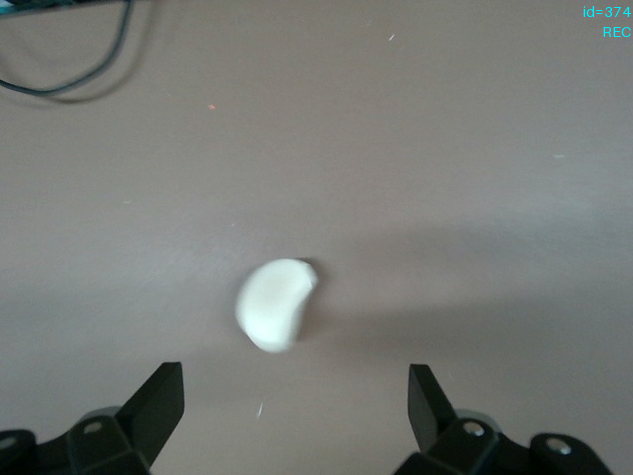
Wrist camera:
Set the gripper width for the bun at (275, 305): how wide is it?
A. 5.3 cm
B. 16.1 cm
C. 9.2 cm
A
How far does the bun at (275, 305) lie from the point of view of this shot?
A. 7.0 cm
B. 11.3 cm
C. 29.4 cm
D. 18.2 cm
C
